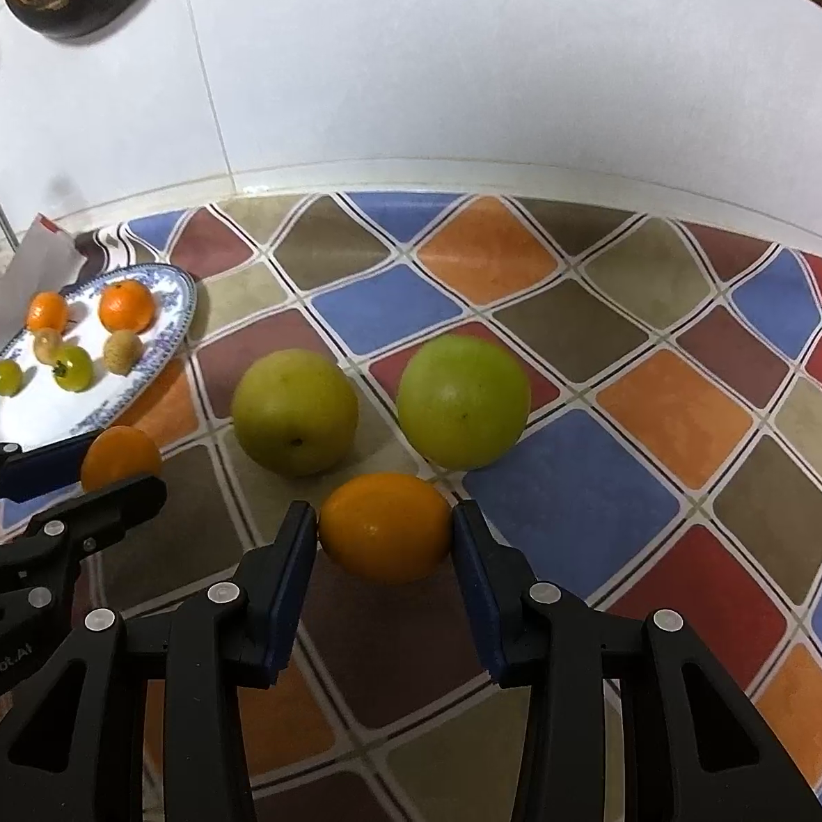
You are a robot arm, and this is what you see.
Sliding the patterned cloth at column 718, row 456 straight sideways out of the frame, which way is the shorter trip, right or left?
right
Is the pixel column number of the blue-and-white plate at column 42, row 415 higher than that of the image's centre column?
no
